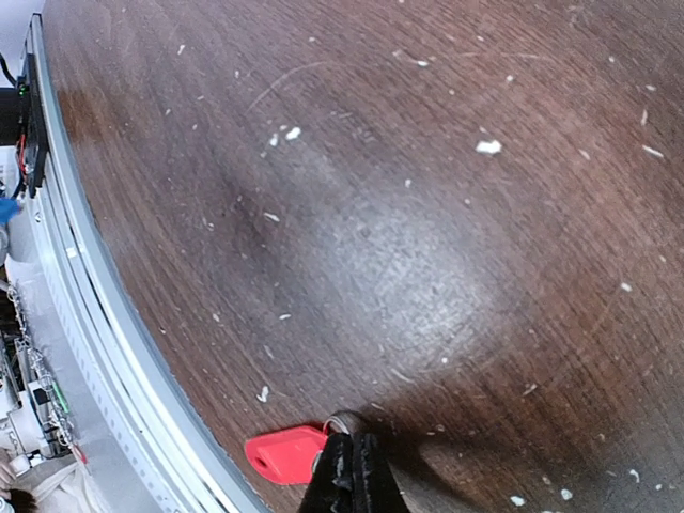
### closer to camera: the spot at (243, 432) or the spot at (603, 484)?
When the spot at (243, 432) and the spot at (603, 484) are compared by distance to the camera, the closer is the spot at (603, 484).

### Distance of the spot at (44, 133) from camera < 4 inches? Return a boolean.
False

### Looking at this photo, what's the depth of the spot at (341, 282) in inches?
Along the camera's viewing axis, the spot at (341, 282) is 3.6 inches out.

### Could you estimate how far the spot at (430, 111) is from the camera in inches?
Seen from the camera, the spot at (430, 111) lies at a depth of 2.8 inches.

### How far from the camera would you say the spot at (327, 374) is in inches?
Along the camera's viewing axis, the spot at (327, 374) is 3.9 inches out.

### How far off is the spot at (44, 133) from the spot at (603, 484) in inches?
A string stretched from the spot at (603, 484) to the spot at (44, 133) would measure 15.6 inches.

